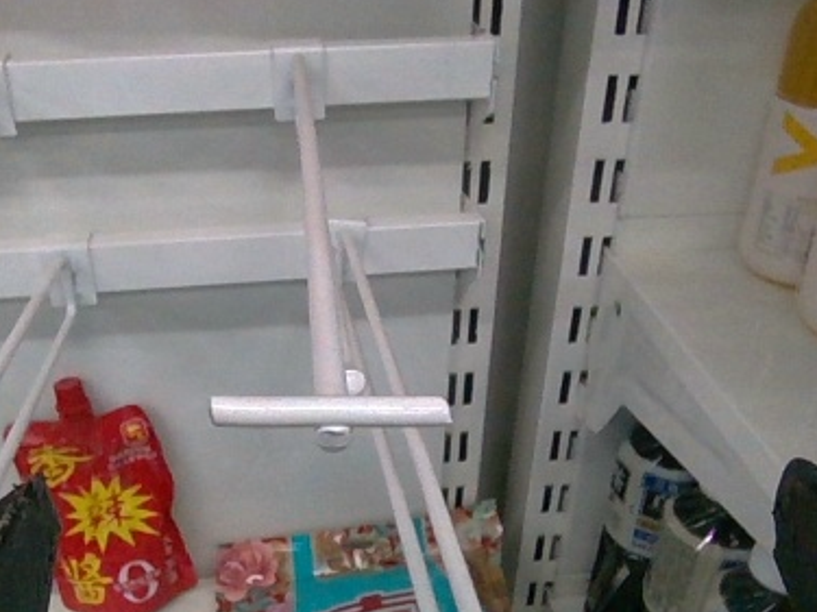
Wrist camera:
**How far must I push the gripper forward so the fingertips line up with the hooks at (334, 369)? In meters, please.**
Looks like 0.060 meters.

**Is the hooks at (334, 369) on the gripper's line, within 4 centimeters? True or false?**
true

